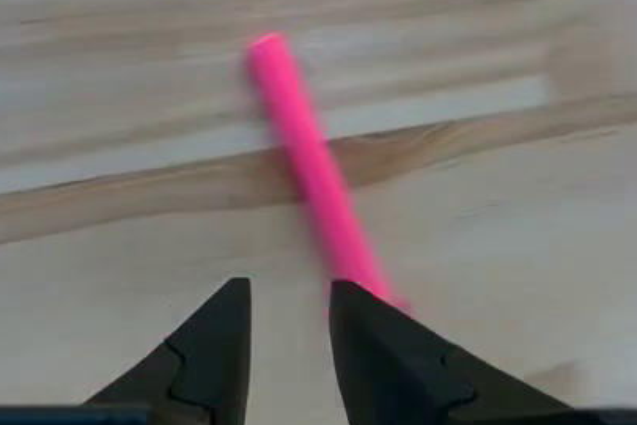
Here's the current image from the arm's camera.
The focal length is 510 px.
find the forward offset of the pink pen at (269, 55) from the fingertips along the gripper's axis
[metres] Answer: The pink pen at (269, 55) is 0.037 metres ahead.
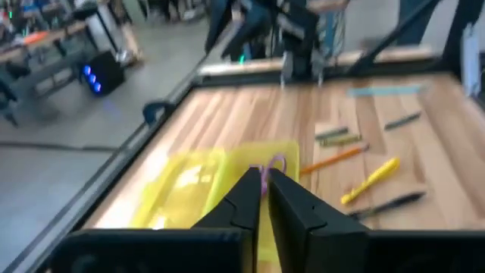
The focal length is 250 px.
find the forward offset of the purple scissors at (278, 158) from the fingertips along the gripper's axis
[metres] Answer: The purple scissors at (278, 158) is 0.350 metres ahead.
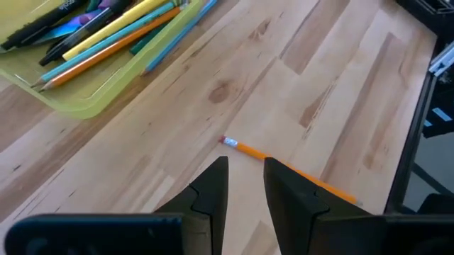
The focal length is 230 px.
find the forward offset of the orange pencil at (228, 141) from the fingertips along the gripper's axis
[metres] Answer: The orange pencil at (228, 141) is 0.135 metres ahead.
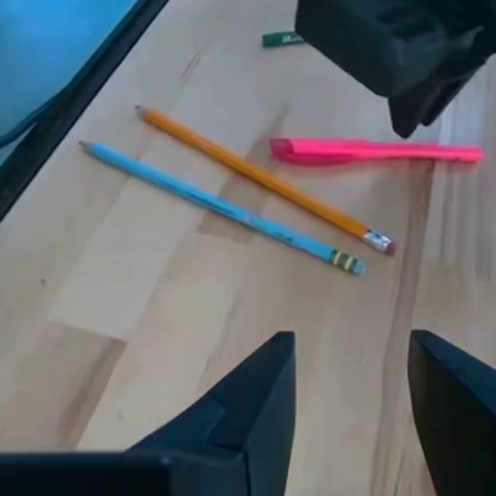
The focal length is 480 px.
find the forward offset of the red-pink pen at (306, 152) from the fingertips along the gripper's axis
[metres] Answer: The red-pink pen at (306, 152) is 0.202 metres ahead.
